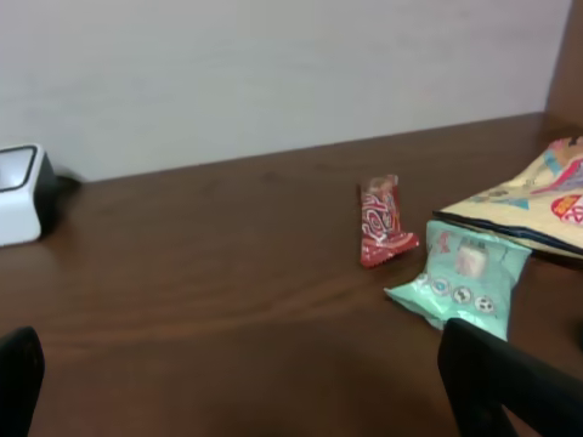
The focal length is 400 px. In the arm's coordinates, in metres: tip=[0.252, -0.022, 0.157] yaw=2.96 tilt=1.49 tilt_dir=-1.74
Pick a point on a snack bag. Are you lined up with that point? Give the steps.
Snack bag: pixel (554, 210)
Spot straight below the gripper: below the image
Error right in the image ≈ 0.256 m
Error up in the image ≈ 0.228 m
Image right, in the arm's axes = (cos(yaw), sin(yaw)) = (cos(2.96), sin(2.96)) = (-0.984, 0.181)
Image up, in the arm's axes = (-sin(yaw), cos(yaw)) = (-0.181, -0.984)
Move = error right · image right + error up · image up = 0.256 · (-0.984, 0.181) + 0.228 · (-0.181, -0.984) = (-0.293, -0.178) m
New position = tip + move = (0.252, -0.022) + (-0.293, -0.178) = (-0.041, -0.200) m
Length of the move = √((-0.293)² + (-0.178)²) = 0.343 m
Lined up (within 0.02 m)? 0.343 ≥ 0.02, so no
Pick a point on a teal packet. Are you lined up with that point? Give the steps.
Teal packet: pixel (462, 287)
Spot straight below the gripper: below the image
Error right in the image ≈ 0.150 m
Error up in the image ≈ 0.163 m
Image right, in the arm's axes = (cos(yaw), sin(yaw)) = (cos(2.96), sin(2.96)) = (-0.984, 0.181)
Image up, in the arm's axes = (-sin(yaw), cos(yaw)) = (-0.181, -0.984)
Move = error right · image right + error up · image up = 0.150 · (-0.984, 0.181) + 0.163 · (-0.181, -0.984) = (-0.177, -0.133) m
New position = tip + move = (0.252, -0.022) + (-0.177, -0.133) = (0.075, -0.155) m
Length of the move = √((-0.177)² + (-0.133)²) = 0.221 m
Lined up (within 0.02 m)? 0.221 ≥ 0.02, so no
